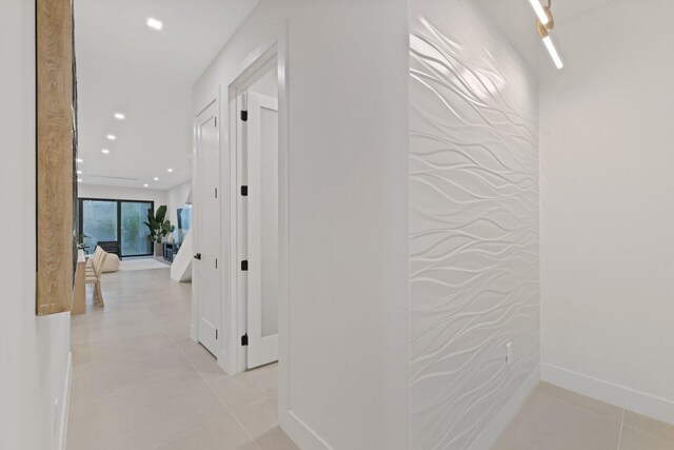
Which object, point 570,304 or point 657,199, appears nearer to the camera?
point 657,199

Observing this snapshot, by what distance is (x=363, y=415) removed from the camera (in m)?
1.38

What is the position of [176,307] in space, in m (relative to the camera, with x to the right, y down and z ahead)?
(-2.43, 1.24, 4.61)

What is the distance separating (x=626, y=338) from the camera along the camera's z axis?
7.01 feet

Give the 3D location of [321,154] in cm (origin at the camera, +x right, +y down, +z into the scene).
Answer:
(-8, -37, 159)

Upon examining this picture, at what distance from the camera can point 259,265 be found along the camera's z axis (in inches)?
104

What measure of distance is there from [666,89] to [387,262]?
7.55 feet

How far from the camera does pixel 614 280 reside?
86.0 inches

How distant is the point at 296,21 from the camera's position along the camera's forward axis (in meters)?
1.77

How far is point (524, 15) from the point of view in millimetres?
2020

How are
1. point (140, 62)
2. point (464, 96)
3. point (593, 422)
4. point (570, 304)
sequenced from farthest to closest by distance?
1. point (140, 62)
2. point (570, 304)
3. point (593, 422)
4. point (464, 96)

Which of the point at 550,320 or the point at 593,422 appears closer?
the point at 593,422

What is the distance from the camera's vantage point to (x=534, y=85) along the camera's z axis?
8.05 feet

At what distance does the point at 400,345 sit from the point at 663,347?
207 centimetres

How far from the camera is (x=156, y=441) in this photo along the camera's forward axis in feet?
5.77

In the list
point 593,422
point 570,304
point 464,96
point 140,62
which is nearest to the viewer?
point 464,96

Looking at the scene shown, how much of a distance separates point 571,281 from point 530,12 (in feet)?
6.47

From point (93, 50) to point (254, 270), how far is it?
2439 mm

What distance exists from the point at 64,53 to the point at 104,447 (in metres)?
2.00

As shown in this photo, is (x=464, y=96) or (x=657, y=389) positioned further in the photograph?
(x=657, y=389)

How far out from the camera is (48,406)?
1.16 m

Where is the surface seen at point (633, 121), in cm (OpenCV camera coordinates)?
(204, -71, 209)

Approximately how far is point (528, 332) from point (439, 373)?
1333mm
